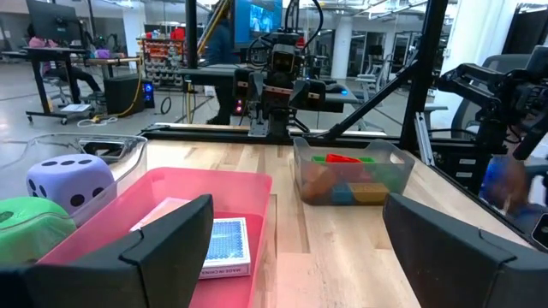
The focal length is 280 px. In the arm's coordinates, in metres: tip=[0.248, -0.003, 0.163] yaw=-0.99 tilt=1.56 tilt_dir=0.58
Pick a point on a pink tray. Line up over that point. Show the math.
Pink tray: pixel (238, 189)
Going straight down, the gripper lands: below the picture
Offset right in the picture: about -0.066 m
Offset up in the picture: about 0.285 m
Picture right, in the arm's axes = (cos(yaw), sin(yaw)) = (cos(-0.99), sin(-0.99)) = (0.549, -0.836)
Picture up, in the arm's axes = (-sin(yaw), cos(yaw)) = (0.836, 0.549)
Move = offset right * picture right + offset up * picture up = -0.066 * (0.549, -0.836) + 0.285 * (0.836, 0.549) = (0.202, 0.212) m
New position = tip + move = (0.248, -0.003) + (0.202, 0.212) = (0.450, 0.209) m
Distance to move = sqrt(0.202^2 + 0.212^2) = 0.293 m
Lined up to begin with (within 0.02 m)? 0.293 >= 0.02, so no
